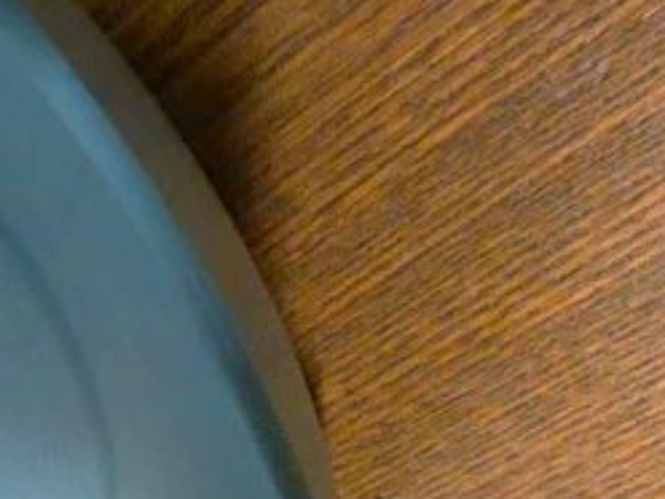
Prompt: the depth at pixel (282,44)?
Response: Pixel (282,44) sits about 9.7 cm away.

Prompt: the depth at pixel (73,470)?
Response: Pixel (73,470) sits about 12.2 cm away.

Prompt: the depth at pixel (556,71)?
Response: Pixel (556,71) sits about 9.3 cm away.

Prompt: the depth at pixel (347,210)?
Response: Pixel (347,210) sits about 10.2 cm away.

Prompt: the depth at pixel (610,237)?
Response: Pixel (610,237) sits about 9.8 cm away.

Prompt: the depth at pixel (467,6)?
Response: Pixel (467,6) sits about 9.2 cm away.

